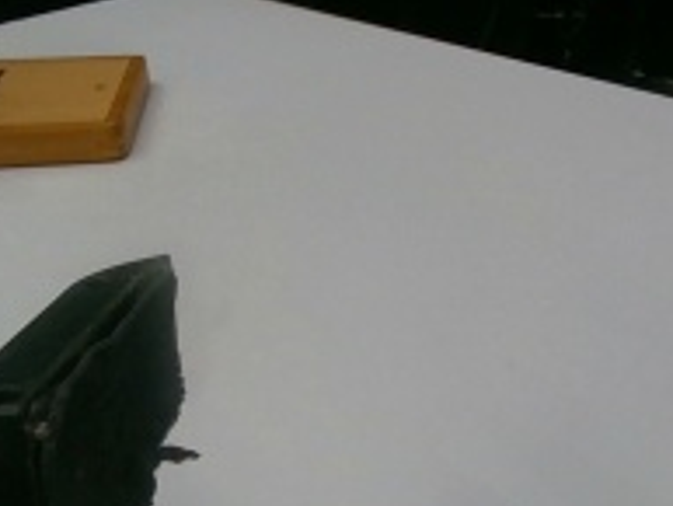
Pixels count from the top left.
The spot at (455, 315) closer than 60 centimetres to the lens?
Yes
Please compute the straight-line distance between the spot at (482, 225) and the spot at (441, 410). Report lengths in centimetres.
12.7
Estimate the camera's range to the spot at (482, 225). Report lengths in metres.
0.354
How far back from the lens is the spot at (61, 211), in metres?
0.371
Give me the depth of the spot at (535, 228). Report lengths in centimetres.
35.2
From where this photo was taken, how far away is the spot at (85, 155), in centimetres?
41.2
